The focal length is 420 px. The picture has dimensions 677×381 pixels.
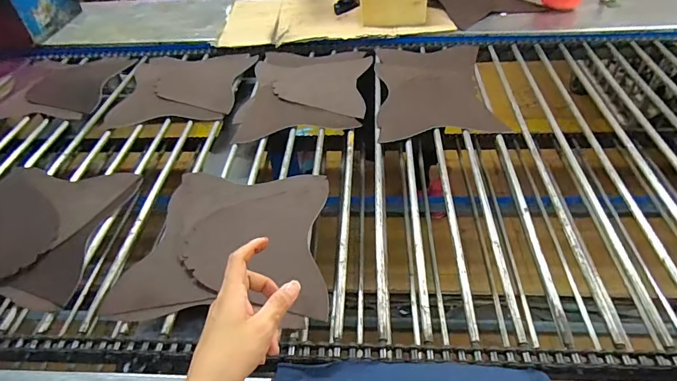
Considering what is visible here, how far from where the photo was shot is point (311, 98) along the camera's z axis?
0.91m

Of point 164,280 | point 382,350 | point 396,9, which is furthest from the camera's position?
point 396,9

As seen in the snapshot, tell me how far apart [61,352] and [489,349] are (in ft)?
1.78

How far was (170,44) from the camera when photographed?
3.708ft

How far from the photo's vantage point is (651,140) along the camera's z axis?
0.77 meters

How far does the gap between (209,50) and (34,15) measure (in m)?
0.49

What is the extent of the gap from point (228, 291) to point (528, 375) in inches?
13.98

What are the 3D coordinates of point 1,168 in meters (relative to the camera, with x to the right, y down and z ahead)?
(-0.658, -0.042, 0.814)

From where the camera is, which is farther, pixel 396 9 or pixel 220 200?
pixel 396 9

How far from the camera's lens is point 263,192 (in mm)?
703

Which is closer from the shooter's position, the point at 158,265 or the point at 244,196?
the point at 158,265

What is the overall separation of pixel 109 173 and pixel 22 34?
0.65 meters

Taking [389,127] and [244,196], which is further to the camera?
[389,127]

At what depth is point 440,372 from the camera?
48.1 cm

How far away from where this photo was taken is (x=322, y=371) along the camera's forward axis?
0.48 m

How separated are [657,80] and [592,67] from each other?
12.9cm

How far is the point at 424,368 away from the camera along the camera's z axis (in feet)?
1.59

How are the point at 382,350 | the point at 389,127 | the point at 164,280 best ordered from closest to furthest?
the point at 382,350 → the point at 164,280 → the point at 389,127

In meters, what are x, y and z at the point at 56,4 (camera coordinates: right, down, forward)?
(-0.806, -0.533, 1.194)

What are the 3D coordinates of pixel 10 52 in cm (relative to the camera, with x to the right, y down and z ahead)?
(-85.5, -36.0, 108.8)

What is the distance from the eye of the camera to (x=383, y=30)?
1086 millimetres

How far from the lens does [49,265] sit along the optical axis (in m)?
0.63

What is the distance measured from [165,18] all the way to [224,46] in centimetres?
33.0
